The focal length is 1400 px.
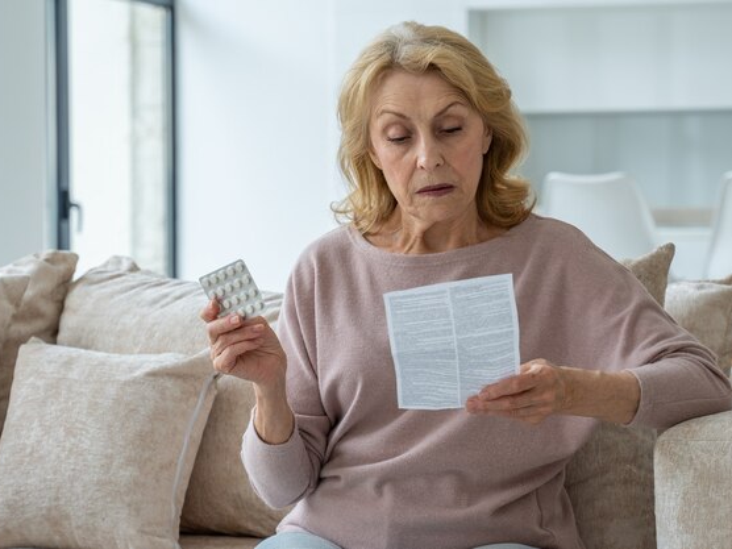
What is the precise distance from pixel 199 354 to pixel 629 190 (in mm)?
3383

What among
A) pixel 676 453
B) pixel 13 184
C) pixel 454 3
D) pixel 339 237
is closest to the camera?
pixel 676 453

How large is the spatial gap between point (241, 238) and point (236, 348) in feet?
17.8

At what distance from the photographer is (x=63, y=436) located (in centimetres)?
217

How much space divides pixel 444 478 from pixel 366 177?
0.47m

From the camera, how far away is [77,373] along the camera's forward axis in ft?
7.33

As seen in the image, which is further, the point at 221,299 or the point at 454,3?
the point at 454,3

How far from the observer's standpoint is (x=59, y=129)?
578 cm

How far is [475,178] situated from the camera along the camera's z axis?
6.25 feet

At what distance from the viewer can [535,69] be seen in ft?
22.1

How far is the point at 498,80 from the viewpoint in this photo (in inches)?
75.5

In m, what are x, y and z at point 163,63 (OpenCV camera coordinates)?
(-1.02, -1.07, 7.09)

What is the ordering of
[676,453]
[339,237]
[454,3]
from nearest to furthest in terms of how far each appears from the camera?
[676,453] → [339,237] → [454,3]

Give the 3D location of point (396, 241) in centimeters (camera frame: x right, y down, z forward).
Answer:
(4, -5, 198)

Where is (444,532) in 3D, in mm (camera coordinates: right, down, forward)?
(102, 337, 1826)

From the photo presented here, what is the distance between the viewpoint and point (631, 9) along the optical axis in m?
6.69

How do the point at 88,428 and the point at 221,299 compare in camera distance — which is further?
the point at 88,428

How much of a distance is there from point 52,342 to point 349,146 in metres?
0.79

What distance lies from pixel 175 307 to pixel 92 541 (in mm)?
459

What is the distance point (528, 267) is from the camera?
1885 millimetres

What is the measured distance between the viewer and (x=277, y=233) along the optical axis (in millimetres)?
7081

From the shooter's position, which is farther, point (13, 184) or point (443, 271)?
point (13, 184)

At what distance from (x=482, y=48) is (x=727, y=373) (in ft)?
15.9
